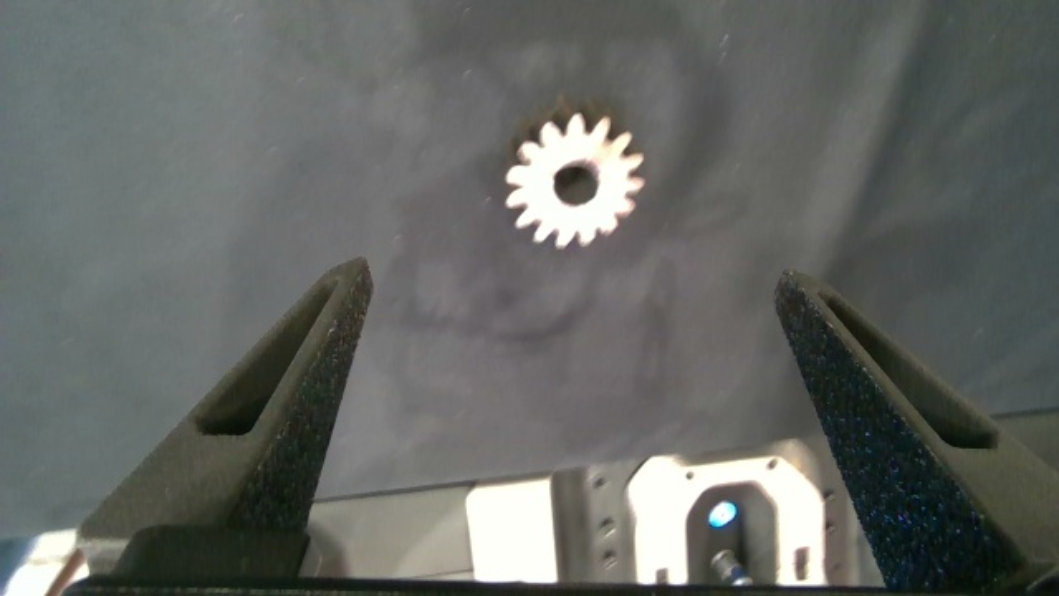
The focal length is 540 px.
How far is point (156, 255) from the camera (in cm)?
18.6
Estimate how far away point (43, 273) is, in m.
0.186
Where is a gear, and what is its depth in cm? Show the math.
Position in the image: (583, 148)
Opposite edges: (507, 181), (642, 181)
Apparent span = 642 - 507 = 135 px
True span ≈ 4.1 cm
Depth = focal length * true span / apparent span = 540 * 4.1 / 135 = 16.4 cm
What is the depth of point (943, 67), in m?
0.177
